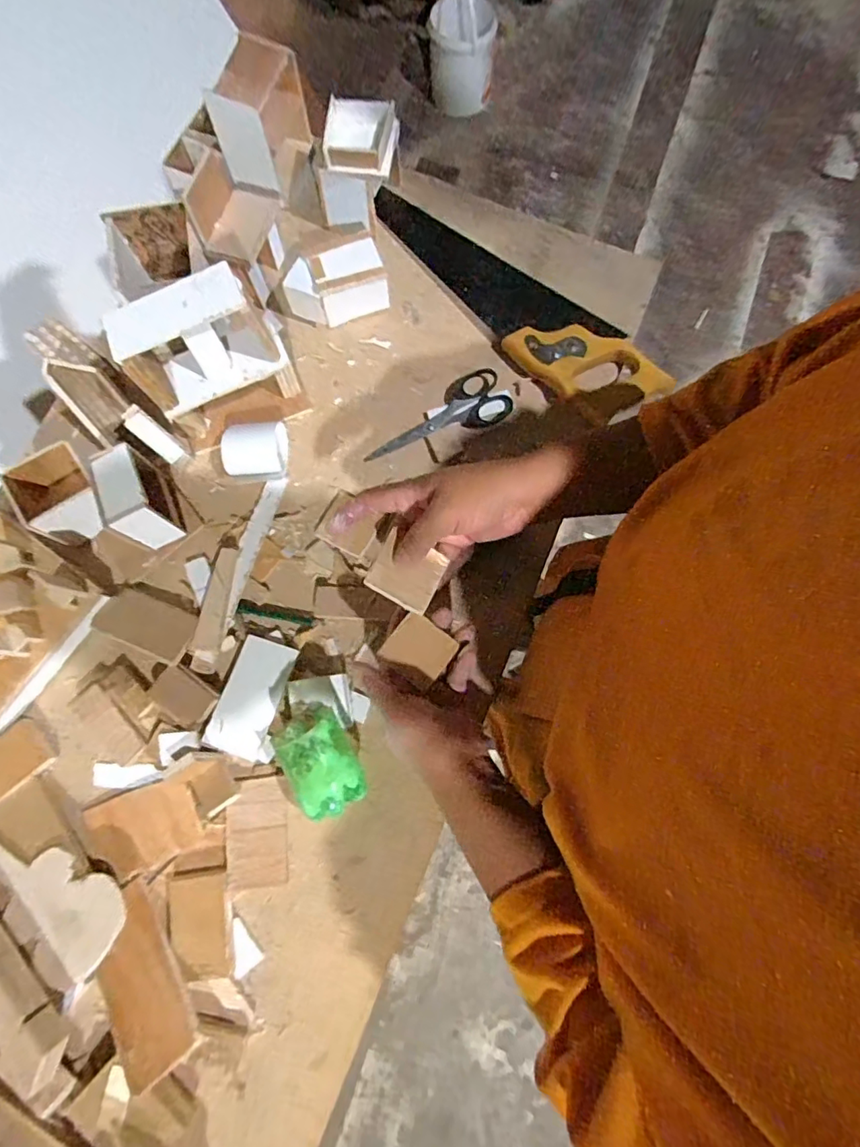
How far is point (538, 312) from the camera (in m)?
0.554
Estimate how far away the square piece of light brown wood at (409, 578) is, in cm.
40.8
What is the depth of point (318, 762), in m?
0.418
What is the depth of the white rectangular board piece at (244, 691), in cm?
47.9
